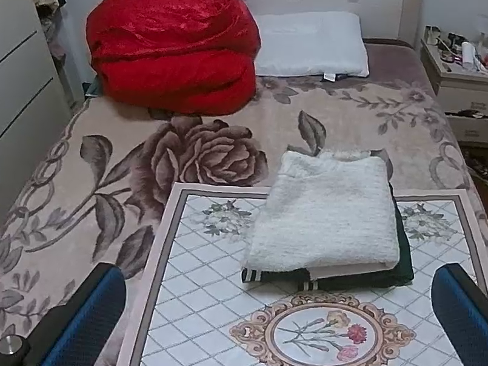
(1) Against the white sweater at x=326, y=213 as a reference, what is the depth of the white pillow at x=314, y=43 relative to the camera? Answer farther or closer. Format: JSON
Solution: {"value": "farther"}
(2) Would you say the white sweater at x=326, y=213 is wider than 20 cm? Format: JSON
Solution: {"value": true}
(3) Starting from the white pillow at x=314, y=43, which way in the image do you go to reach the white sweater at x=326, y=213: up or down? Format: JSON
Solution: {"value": "down"}
